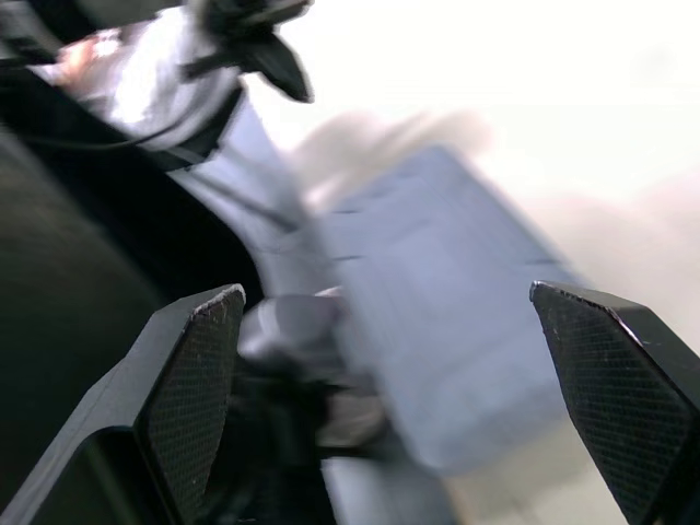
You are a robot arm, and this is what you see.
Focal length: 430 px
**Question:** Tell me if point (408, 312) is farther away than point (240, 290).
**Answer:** Yes

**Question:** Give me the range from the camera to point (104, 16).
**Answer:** 31.4 cm

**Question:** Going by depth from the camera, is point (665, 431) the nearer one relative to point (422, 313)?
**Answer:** Yes

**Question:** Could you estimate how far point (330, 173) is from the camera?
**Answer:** 41.5 cm

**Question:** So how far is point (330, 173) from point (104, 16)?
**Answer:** 21.4 cm

